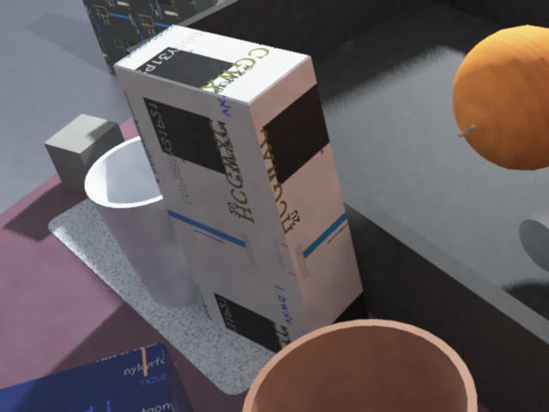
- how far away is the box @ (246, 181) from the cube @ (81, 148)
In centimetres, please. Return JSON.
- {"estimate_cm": 24.6}
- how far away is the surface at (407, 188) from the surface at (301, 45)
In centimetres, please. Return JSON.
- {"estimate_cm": 18.7}
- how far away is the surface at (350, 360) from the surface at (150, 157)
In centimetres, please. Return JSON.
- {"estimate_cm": 15.5}
